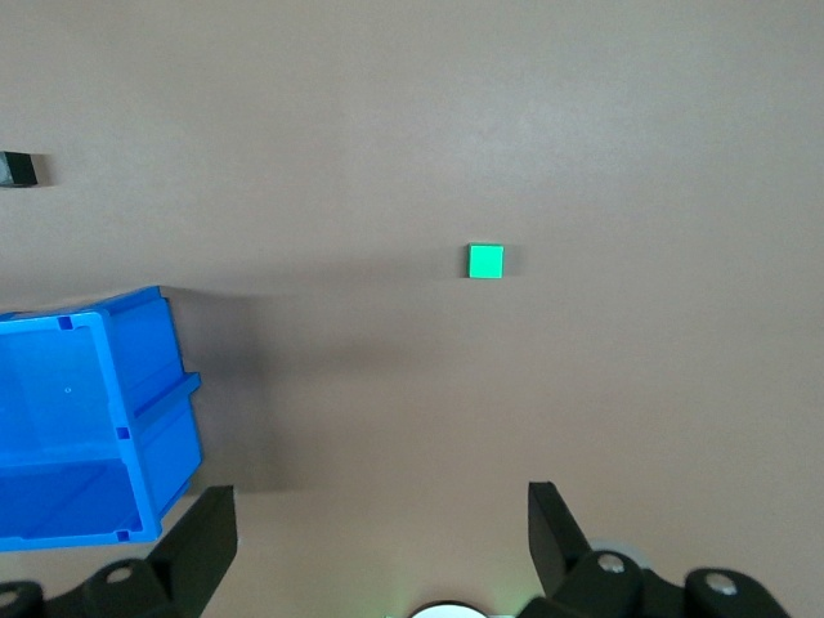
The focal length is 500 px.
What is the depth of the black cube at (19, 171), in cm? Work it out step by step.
Actual span ≈ 4.0 cm
Edge pixels: (19, 152), (19, 187)
Apparent span = 187 - 152 = 35 px
Distance from the camera = focal length × actual span / apparent span = 500 × 4.0 / 35 = 57.1 cm
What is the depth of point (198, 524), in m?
0.124
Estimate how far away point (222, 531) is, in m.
0.139
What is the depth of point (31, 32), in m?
0.546
